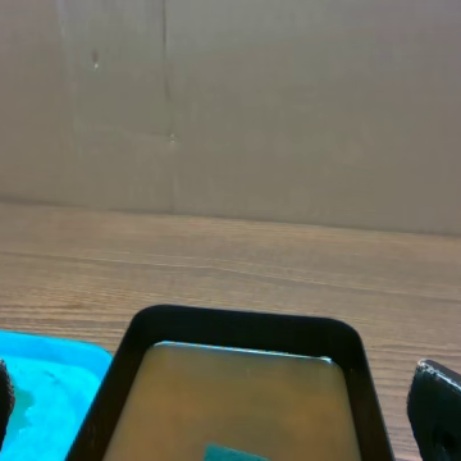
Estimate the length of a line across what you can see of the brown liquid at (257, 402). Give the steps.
Actual size ≈ 16.9 cm
Endpoints: (127, 402), (348, 402)
Size in pixels = 348 - 127 = 221 px
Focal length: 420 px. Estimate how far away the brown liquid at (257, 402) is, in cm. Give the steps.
Distance = focal length · actual size / size in pixels = 420 · 16.9 / 221 = 32.1 cm
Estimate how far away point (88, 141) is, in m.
0.64
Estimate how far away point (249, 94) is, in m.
0.56
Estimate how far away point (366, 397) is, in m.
0.29
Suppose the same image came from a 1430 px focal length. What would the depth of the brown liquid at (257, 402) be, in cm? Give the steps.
Distance = focal length · actual size / size in pixels = 1430 · 16.9 / 221 = 109.4 cm
